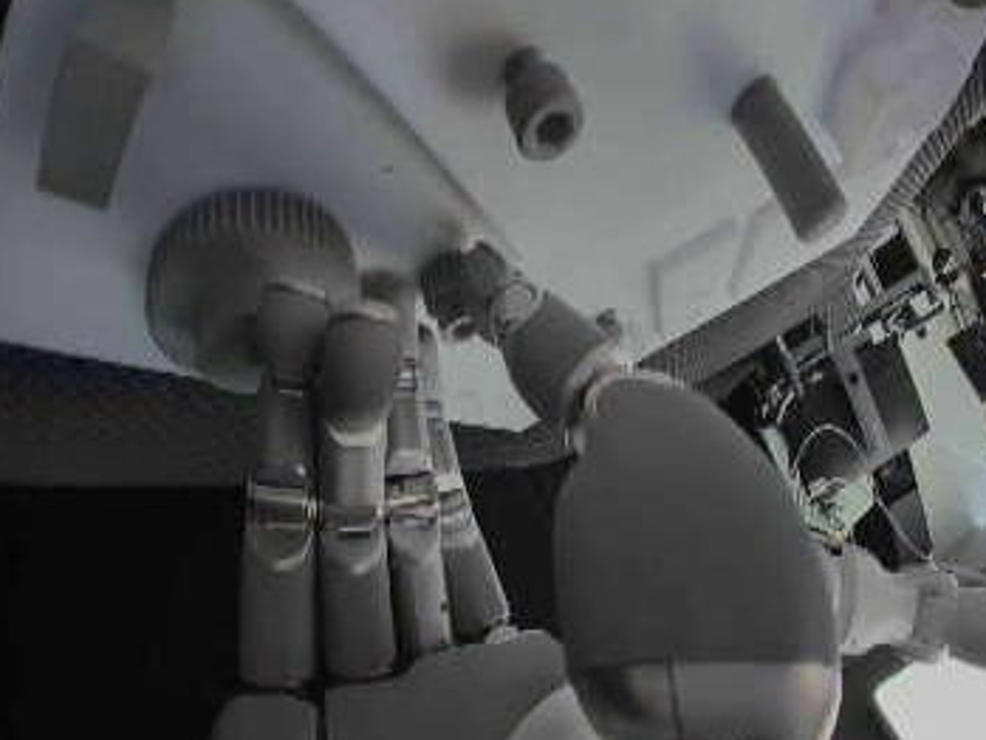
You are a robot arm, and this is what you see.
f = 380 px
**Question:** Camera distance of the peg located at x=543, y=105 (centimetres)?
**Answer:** 5.4 centimetres.

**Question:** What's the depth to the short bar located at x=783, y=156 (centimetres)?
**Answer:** 7.8 centimetres.

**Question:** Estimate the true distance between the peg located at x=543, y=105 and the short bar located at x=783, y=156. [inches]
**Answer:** 2.9 inches.

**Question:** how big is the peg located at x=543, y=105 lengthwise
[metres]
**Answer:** 0.018 metres.

